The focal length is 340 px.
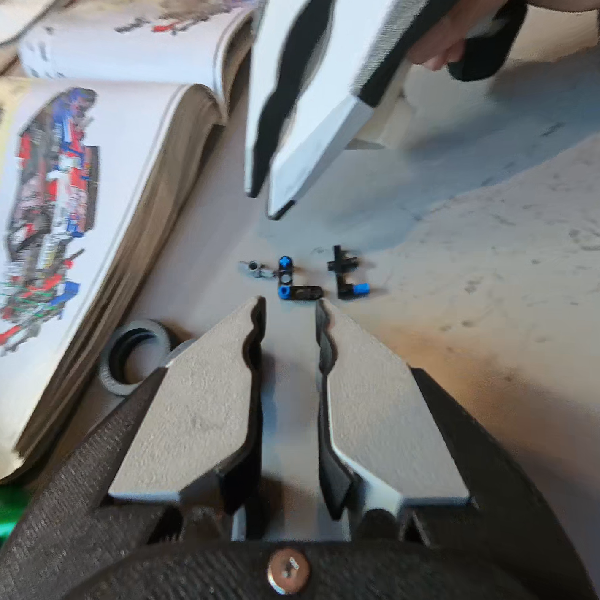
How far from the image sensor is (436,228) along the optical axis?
7.37 inches

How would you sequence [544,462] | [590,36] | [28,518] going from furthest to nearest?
1. [590,36]
2. [544,462]
3. [28,518]

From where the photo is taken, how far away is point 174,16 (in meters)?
0.270

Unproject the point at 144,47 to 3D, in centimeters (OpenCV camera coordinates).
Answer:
(-11.0, -17.6, 25.8)

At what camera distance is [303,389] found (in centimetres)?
16.3

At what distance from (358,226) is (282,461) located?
0.431 ft

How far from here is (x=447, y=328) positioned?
0.533 feet

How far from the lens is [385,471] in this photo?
6.5 centimetres

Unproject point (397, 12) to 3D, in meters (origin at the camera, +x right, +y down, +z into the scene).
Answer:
(0.031, -0.091, 0.121)

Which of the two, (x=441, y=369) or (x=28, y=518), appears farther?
(x=441, y=369)

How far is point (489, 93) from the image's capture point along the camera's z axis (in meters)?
0.219

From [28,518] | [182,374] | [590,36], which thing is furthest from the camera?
[590,36]

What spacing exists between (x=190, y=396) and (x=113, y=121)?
0.213 meters

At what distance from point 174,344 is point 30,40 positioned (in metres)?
0.297

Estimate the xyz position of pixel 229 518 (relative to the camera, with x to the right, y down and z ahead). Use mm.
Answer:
(-27, 85, 122)

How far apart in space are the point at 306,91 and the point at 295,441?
0.149 m

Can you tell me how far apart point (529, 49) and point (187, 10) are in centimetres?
24.4

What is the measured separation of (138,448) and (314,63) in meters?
0.179

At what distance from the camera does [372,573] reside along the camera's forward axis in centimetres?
4.6

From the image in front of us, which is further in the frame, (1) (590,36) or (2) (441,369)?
(1) (590,36)

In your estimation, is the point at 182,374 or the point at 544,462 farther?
the point at 544,462

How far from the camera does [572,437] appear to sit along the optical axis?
0.438ft

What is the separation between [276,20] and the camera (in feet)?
0.510
